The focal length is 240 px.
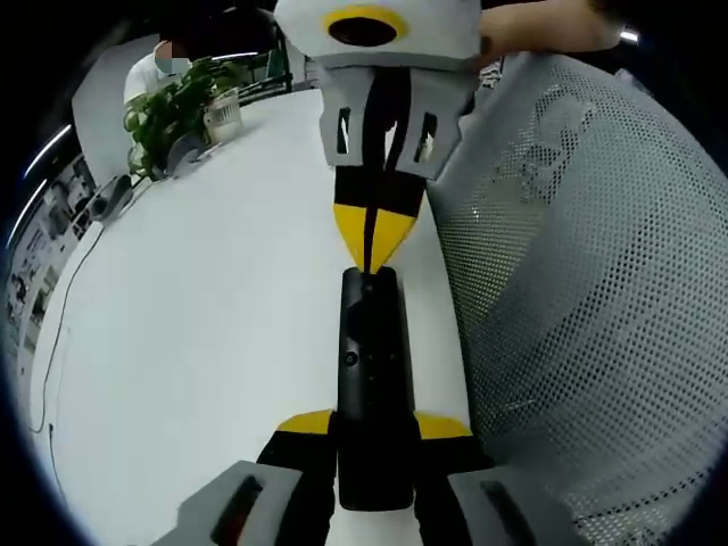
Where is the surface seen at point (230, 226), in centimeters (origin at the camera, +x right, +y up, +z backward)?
(-16.2, 7.3, -22.4)

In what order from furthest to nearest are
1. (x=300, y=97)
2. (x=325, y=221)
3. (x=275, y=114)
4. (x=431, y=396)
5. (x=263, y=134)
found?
(x=300, y=97) > (x=275, y=114) > (x=263, y=134) > (x=325, y=221) > (x=431, y=396)

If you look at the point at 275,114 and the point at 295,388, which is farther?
the point at 275,114

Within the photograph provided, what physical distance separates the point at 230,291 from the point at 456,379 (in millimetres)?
184

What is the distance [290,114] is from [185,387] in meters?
0.749

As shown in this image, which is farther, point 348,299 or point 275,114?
point 275,114

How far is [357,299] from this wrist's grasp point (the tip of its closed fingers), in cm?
5.3

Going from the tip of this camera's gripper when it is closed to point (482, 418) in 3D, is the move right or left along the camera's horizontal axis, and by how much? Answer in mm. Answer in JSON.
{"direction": "right", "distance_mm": 67}

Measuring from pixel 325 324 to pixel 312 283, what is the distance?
37mm

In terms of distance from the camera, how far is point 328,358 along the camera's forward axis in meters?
0.145

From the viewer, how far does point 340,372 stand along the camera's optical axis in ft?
0.417

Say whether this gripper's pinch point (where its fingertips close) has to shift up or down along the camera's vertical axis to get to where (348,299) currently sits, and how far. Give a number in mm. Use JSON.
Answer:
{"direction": "up", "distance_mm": 46}

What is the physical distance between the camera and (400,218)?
0.126 m

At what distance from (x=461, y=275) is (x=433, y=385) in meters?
0.088

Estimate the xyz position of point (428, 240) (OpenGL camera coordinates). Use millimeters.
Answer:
(45, 46, -204)

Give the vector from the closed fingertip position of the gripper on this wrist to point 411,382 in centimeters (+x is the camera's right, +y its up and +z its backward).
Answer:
(2.3, -0.1, -0.7)

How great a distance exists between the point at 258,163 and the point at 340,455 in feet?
1.346

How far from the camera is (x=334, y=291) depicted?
0.571 ft

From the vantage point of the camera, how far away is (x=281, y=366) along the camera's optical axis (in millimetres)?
141

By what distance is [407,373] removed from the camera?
12.9 cm

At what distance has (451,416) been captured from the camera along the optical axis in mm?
123

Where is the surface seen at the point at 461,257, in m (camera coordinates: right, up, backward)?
(0.068, 0.028, -0.183)

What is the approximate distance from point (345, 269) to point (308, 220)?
0.252 feet

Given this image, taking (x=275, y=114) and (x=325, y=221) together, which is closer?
(x=325, y=221)

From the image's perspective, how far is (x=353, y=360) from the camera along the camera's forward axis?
127mm

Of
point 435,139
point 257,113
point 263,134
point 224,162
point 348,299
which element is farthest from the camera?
point 257,113

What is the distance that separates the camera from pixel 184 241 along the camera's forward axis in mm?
217
